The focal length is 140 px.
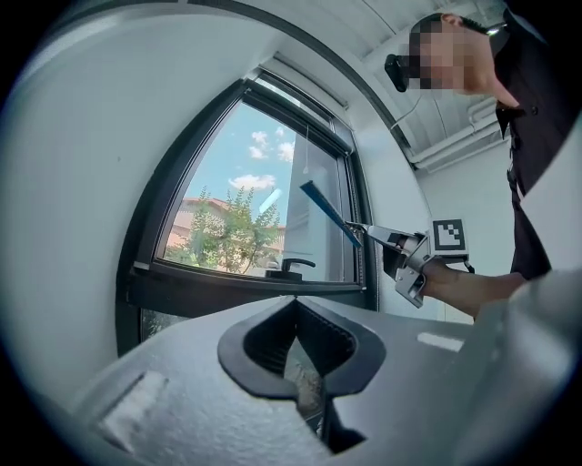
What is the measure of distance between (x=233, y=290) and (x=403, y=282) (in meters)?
0.328

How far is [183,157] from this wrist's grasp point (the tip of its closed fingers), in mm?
367

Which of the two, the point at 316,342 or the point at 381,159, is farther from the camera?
the point at 381,159

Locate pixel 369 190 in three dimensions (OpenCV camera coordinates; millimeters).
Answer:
(407, -204, 650)

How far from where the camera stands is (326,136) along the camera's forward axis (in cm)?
64.9

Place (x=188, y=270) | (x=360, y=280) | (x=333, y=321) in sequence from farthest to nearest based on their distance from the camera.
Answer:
(x=360, y=280)
(x=188, y=270)
(x=333, y=321)

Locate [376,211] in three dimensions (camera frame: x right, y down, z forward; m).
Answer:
(0.407, -0.085, 0.594)

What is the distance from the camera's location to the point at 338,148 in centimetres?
70.8

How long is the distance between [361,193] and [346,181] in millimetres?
107

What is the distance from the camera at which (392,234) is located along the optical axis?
0.748ft

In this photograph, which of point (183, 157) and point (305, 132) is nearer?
point (183, 157)

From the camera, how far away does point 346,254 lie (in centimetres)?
58.6

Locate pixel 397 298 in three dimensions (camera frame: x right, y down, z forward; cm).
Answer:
(40.4, 26.6, 41.5)

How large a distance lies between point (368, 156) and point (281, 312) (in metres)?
0.911

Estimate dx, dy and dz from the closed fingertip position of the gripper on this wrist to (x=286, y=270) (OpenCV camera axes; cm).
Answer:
(-2.2, 6.6, 27.5)

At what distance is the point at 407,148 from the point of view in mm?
1374

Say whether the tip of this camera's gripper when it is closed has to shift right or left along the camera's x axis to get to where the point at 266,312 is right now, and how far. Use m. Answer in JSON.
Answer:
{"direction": "left", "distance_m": 0.024}

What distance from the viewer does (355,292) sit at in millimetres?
473

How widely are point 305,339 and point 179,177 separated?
357mm

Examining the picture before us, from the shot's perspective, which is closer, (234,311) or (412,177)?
(234,311)

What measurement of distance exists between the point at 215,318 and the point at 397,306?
0.609 meters

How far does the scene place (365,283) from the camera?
503 millimetres

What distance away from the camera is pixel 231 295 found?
0.259 m

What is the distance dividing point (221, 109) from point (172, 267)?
0.478 meters

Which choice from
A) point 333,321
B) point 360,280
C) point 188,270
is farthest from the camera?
point 360,280

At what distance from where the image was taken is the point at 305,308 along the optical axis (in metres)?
0.089

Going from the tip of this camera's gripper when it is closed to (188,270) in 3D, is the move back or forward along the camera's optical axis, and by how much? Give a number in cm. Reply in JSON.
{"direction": "forward", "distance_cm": 11.3}
